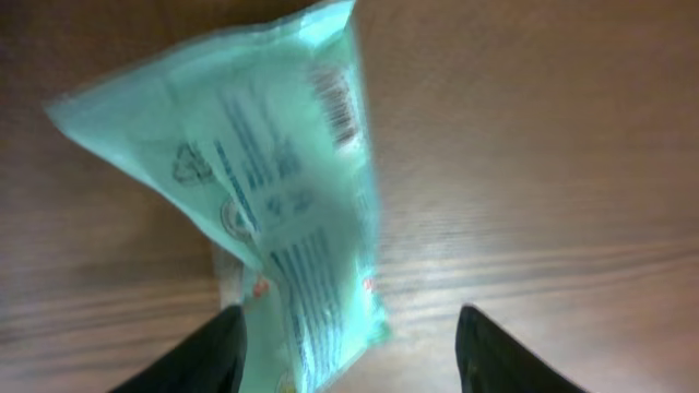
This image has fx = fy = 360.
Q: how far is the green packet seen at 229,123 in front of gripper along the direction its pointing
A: 11 mm
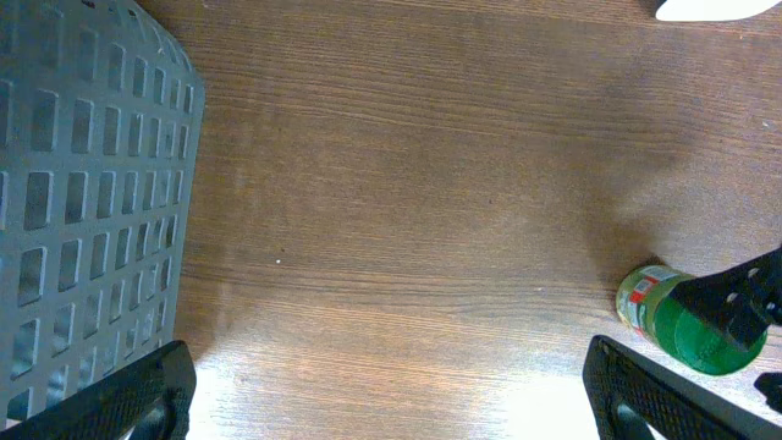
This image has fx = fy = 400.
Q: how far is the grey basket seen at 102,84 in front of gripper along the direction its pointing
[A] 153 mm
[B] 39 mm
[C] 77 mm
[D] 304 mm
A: A
